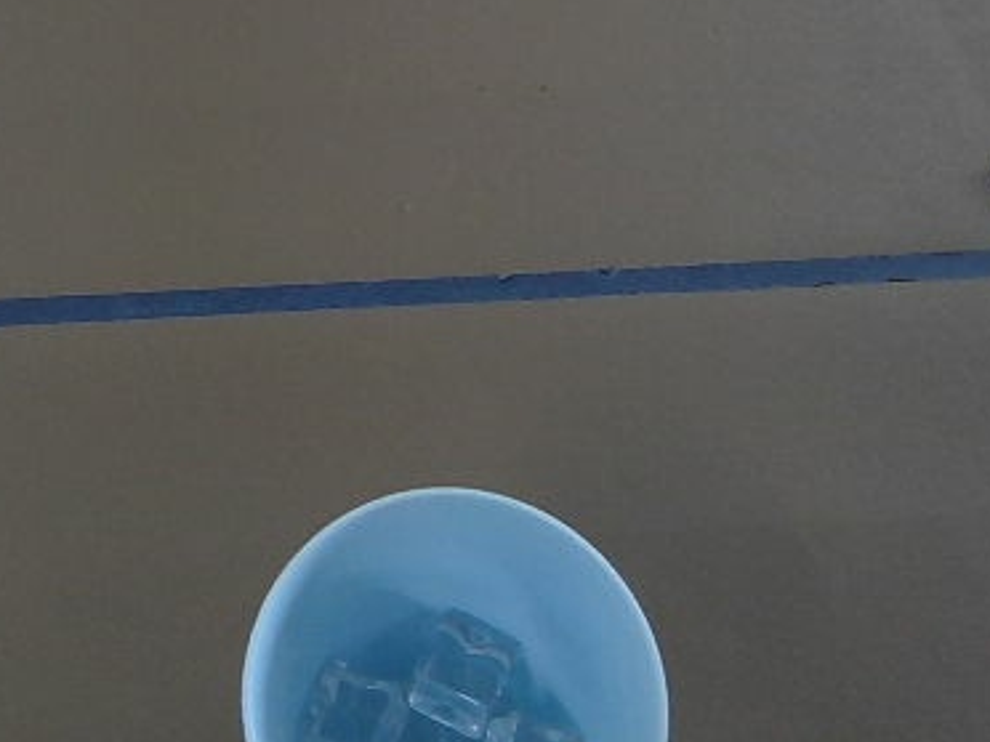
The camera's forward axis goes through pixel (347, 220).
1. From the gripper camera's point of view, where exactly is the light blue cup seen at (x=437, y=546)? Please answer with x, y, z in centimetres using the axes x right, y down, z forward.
1.9, 6.9, 26.1
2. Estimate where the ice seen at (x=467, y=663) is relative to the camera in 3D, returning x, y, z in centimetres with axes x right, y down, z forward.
2.7, 10.1, 28.1
